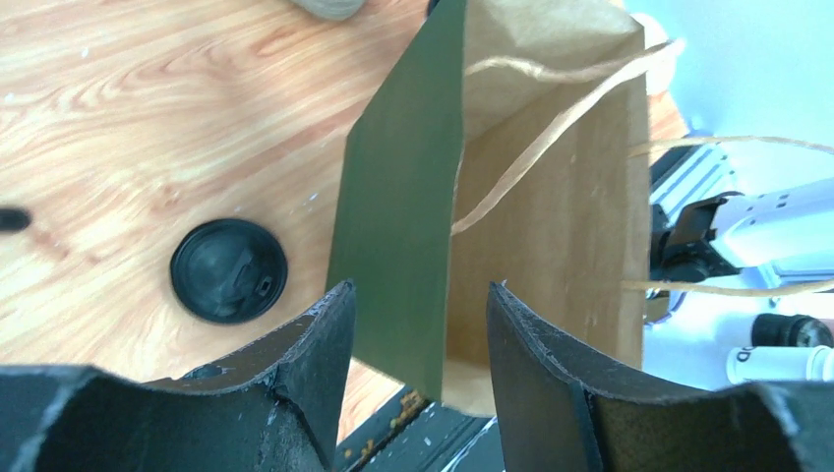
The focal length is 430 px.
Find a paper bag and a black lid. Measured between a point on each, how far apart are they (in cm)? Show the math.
Paper bag: pixel (574, 248), depth ≈ 26.3 cm
Black lid: pixel (230, 260), depth ≈ 36.9 cm
Offset across the image ≈ 26.2 cm
Depth offset = 36.9 - 26.3 = 10.6 cm
Total distance = sqrt(offset across the image^2 + depth offset^2) = sqrt(26.2^2 + 10.6^2) = 28.3 cm
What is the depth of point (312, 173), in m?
0.422
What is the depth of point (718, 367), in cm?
65.3
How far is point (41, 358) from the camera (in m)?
0.319
